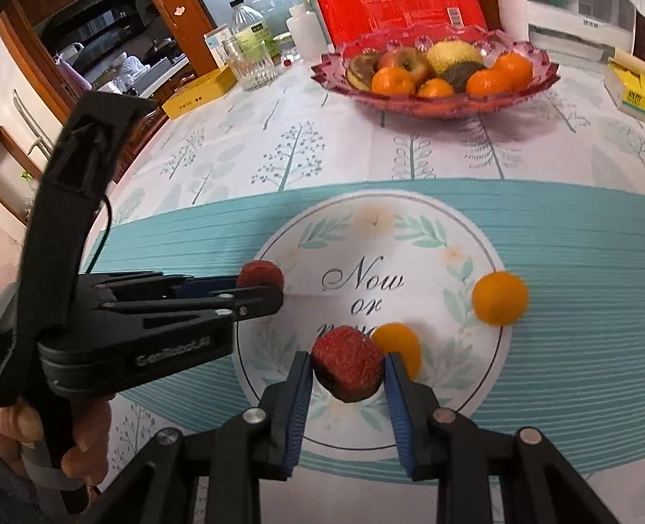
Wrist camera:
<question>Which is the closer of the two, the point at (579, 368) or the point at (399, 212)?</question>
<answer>point at (579, 368)</answer>
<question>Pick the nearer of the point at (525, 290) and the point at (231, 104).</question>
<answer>point at (525, 290)</answer>
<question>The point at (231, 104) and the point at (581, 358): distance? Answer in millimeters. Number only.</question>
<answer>618</answer>
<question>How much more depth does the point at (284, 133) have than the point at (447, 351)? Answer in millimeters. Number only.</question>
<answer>190</answer>
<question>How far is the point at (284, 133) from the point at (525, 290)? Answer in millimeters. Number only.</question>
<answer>324</answer>
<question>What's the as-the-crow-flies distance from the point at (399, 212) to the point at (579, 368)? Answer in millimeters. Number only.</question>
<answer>177</answer>
